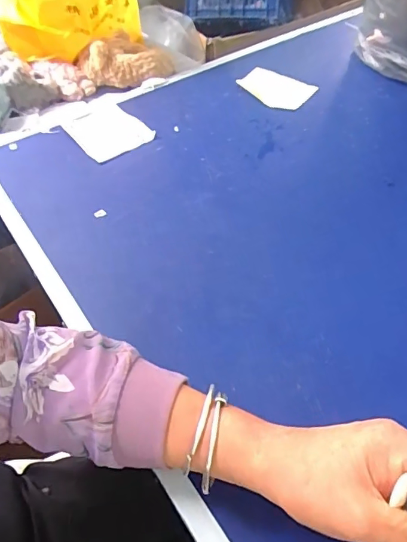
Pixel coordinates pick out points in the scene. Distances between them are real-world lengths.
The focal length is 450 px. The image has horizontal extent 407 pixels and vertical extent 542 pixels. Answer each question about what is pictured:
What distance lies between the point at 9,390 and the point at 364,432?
248 mm

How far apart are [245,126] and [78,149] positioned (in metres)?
0.25

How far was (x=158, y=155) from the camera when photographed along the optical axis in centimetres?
61.7

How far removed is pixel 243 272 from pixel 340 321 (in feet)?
0.36

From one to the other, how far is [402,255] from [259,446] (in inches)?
11.45

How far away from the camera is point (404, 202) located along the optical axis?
20.68 inches

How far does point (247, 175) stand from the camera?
1.918 feet

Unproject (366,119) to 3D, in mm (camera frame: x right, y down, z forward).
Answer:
(242, -227, 654)

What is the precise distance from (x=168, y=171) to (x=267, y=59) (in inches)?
13.77

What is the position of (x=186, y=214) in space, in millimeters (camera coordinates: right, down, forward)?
(-21, -69, 542)

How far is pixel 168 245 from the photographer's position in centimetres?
50.9

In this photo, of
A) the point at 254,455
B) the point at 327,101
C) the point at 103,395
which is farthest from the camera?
the point at 327,101

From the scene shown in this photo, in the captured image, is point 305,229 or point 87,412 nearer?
point 87,412

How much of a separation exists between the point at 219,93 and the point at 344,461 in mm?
603

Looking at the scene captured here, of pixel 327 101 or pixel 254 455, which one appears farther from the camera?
pixel 327 101

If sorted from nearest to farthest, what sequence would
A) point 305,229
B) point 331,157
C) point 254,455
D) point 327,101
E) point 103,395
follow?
point 254,455
point 103,395
point 305,229
point 331,157
point 327,101

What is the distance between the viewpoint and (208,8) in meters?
1.46

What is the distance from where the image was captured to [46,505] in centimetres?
43.6

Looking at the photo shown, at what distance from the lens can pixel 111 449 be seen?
32.2cm

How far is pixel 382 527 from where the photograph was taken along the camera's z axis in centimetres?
24.8

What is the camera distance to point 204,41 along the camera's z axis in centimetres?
138.4

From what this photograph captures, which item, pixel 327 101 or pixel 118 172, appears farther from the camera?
pixel 327 101

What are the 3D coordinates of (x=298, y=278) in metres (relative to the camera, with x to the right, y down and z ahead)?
(0.099, 0.007, 0.465)
